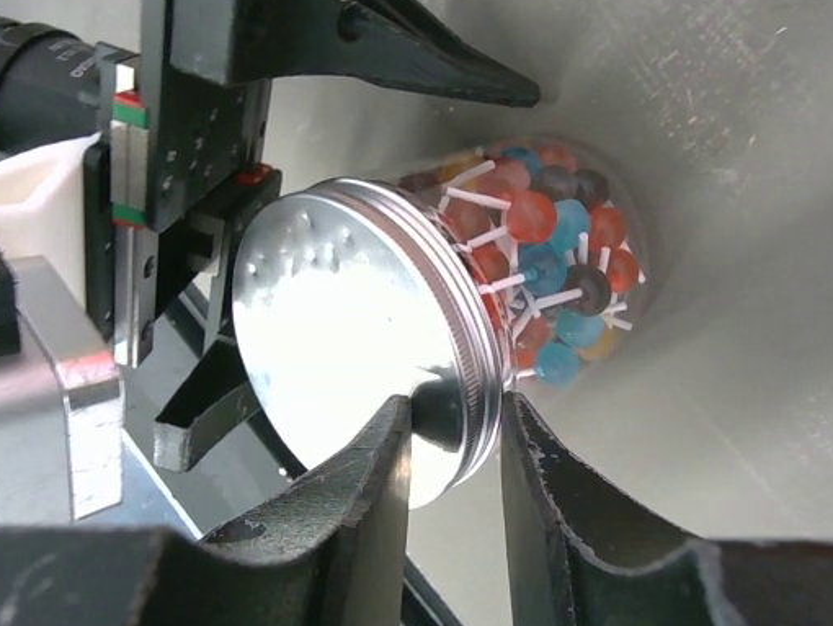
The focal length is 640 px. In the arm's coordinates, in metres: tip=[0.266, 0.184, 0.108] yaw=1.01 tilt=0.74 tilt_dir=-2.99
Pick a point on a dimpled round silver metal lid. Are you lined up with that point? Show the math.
Dimpled round silver metal lid: at (360, 308)
Spot straight below the gripper: (457, 409)
Gap right in the image ~ -0.023 m
Gap up in the image ~ 0.022 m
Image right, in the arm's axes = (cos(yaw), sin(yaw)) = (cos(1.01), sin(1.01)) = (0.532, 0.847)
Image up, in the arm's axes = (-sin(yaw), cos(yaw)) = (-0.847, 0.532)
Move = gap right * image right + gap up * image up = -0.023 * (0.532, 0.847) + 0.022 * (-0.847, 0.532) = (-0.031, -0.008) m
Target = tip + move = (0.266, 0.184) + (-0.031, -0.008) = (0.235, 0.176) m
Distance to move = sqrt((-0.031)**2 + (-0.008)**2) = 0.032 m
Lined up (within 0.02 m)? 0.032 >= 0.02, so no
